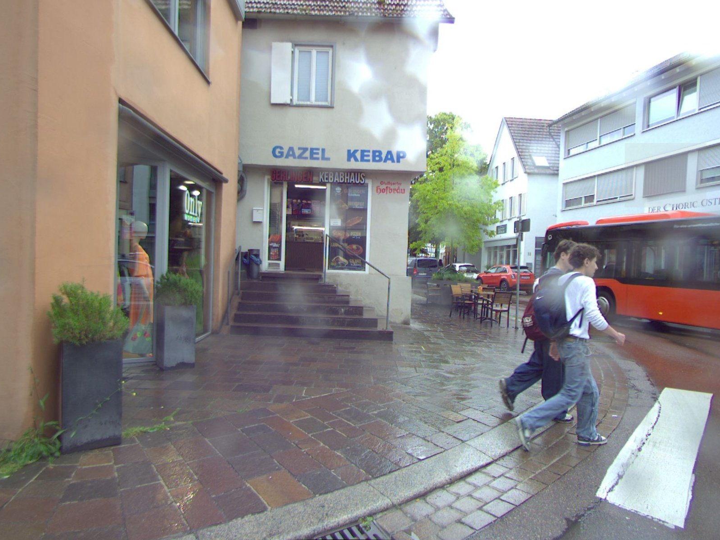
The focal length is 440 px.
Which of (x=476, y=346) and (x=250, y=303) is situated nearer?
(x=476, y=346)

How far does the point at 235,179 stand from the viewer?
32.2 ft

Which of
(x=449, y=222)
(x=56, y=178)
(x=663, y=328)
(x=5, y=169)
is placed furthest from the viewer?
(x=449, y=222)

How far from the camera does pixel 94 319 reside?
3269 mm

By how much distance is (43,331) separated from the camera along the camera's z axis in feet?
10.8

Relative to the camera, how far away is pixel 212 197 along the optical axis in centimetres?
802

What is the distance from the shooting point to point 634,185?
64.8 ft

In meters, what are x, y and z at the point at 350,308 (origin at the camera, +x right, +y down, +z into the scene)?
(-0.19, 0.73, 8.72)

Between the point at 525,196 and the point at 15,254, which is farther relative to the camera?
the point at 525,196

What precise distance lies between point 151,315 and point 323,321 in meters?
3.31

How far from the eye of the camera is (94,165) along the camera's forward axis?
13.0 ft

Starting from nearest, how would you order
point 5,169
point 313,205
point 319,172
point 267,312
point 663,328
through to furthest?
point 5,169, point 267,312, point 319,172, point 663,328, point 313,205

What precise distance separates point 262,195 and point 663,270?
33.9 feet

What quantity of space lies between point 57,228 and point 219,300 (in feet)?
15.8

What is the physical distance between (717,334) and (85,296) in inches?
525

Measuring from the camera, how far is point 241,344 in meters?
8.23

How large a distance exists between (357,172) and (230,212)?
3177 mm

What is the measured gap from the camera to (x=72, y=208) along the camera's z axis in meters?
3.65

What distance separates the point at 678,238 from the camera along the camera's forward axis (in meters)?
11.3

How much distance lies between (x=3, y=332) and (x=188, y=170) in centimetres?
401

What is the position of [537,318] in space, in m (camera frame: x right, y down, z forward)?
(1.54, 0.41, 3.93)

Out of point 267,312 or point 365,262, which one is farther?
point 365,262

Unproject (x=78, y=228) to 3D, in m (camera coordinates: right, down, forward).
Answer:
(-2.45, -0.34, 3.76)
